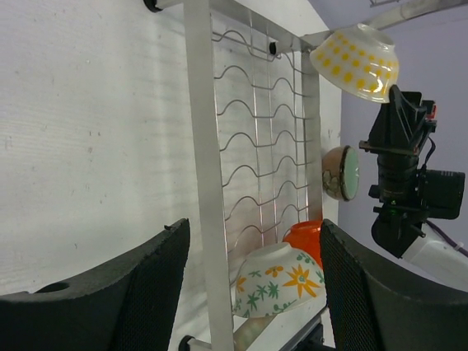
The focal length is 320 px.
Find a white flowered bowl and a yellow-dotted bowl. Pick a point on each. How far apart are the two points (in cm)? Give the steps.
White flowered bowl: at (278, 278), depth ≈ 30.3 cm
Yellow-dotted bowl: at (356, 58), depth ≈ 36.3 cm
Difference across the image ≈ 24.9 cm
Depth difference = 36.3 − 30.3 = 6.0 cm
Total distance = √(difference across the image² + depth difference²) = √(24.9² + 6.0²) = 25.6 cm
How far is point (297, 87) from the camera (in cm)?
62.6
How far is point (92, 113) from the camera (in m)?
0.265
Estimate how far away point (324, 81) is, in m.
0.780
